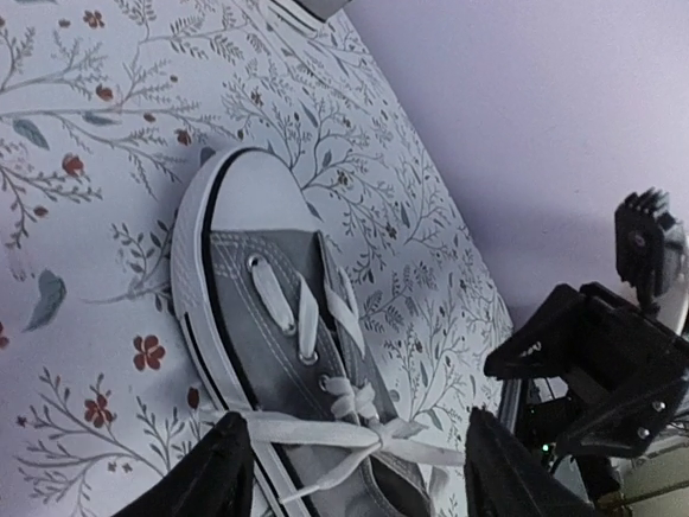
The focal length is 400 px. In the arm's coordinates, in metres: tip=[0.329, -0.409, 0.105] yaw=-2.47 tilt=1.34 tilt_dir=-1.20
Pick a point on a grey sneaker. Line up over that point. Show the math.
Grey sneaker: pixel (263, 300)
Spot straight below the gripper: (170, 451)
Offset right in the picture: about 0.011 m
Offset up in the picture: about 0.070 m
Picture right, in the arm's axes = (cos(yaw), sin(yaw)) = (cos(-2.47), sin(-2.47)) = (-0.783, -0.622)
Picture up, in the arm's axes = (-sin(yaw), cos(yaw)) = (0.622, -0.783)
Move = offset right * picture right + offset up * picture up = 0.011 * (-0.783, -0.622) + 0.070 * (0.622, -0.783) = (0.035, -0.062) m
Goal = tip + move = (0.329, -0.409) + (0.035, -0.062) = (0.364, -0.471) m
Length of the move = sqrt(0.035^2 + (-0.062)^2) = 0.071 m
Already lined up (within 0.02 m)? 0.071 >= 0.02, so no
